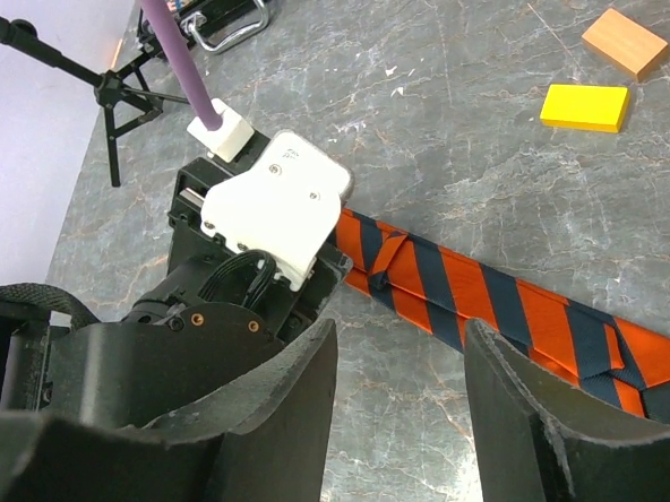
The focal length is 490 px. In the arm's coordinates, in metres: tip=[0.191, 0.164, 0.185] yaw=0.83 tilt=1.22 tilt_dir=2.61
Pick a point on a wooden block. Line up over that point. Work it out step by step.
Wooden block: at (616, 36)
Where the gripper would land: (548, 369)
Offset right in the picture ~ 0.063 m
Offset up in the picture ~ 0.205 m
Picture right, in the arm's axes = (cos(yaw), sin(yaw)) = (cos(0.83), sin(0.83)) = (0.675, 0.738)
Picture up, in the arm's axes = (-sin(yaw), cos(yaw)) = (-0.738, 0.675)
Move = offset right * picture right + offset up * picture up = 0.063 * (0.675, 0.738) + 0.205 * (-0.738, 0.675) = (-0.109, 0.185) m
Goal = tip + move = (0.191, 0.164) + (-0.109, 0.185) = (0.082, 0.349) m
Length of the move = sqrt((-0.109)**2 + 0.185**2) = 0.215 m
Lined up before the move (within 0.02 m)? 0.215 >= 0.02, so no
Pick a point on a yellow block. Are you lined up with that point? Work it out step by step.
Yellow block: at (585, 107)
Where the gripper would land: (548, 369)
Offset right in the picture ~ 0.040 m
Offset up in the picture ~ 0.161 m
Picture right, in the arm's axes = (cos(yaw), sin(yaw)) = (cos(0.83), sin(0.83)) = (0.675, 0.738)
Picture up, in the arm's axes = (-sin(yaw), cos(yaw)) = (-0.738, 0.675)
Move = offset right * picture right + offset up * picture up = 0.040 * (0.675, 0.738) + 0.161 * (-0.738, 0.675) = (-0.092, 0.138) m
Goal = tip + move = (0.191, 0.164) + (-0.092, 0.138) = (0.099, 0.302) m
Length of the move = sqrt((-0.092)**2 + 0.138**2) = 0.166 m
Lined up (within 0.02 m)? 0.166 >= 0.02, so no
